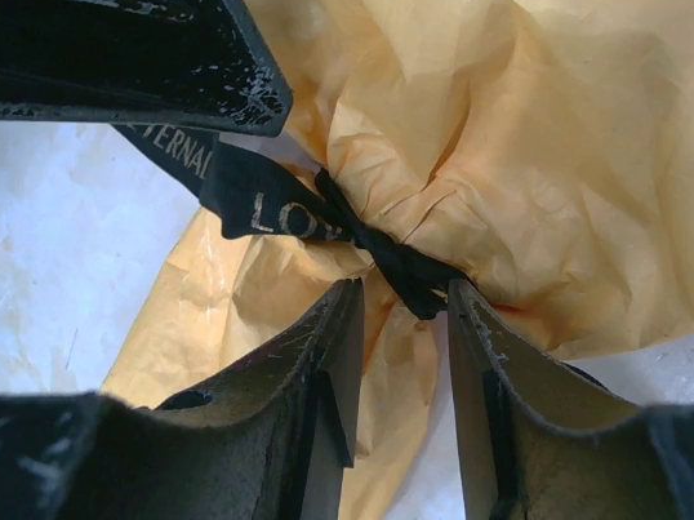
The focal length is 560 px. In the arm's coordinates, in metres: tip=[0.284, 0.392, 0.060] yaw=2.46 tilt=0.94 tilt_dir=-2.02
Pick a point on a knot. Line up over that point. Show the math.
Knot: at (387, 248)
Spot straight below the gripper: (407, 289)
Error right in the image: about -0.004 m
Error up in the image: about 0.011 m
Image right, in the arm's axes = (cos(yaw), sin(yaw)) = (cos(2.46), sin(2.46)) = (-0.777, 0.630)
Image up, in the arm's axes = (-sin(yaw), cos(yaw)) = (-0.630, -0.777)
Move = error right * image right + error up * image up = -0.004 * (-0.777, 0.630) + 0.011 * (-0.630, -0.777) = (-0.004, -0.011) m
Target = tip + move = (0.284, 0.392) + (-0.004, -0.011) = (0.280, 0.381) m
Length of the move = sqrt((-0.004)^2 + (-0.011)^2) = 0.012 m
Already lined up (within 0.02 m)? 0.012 < 0.02, so yes
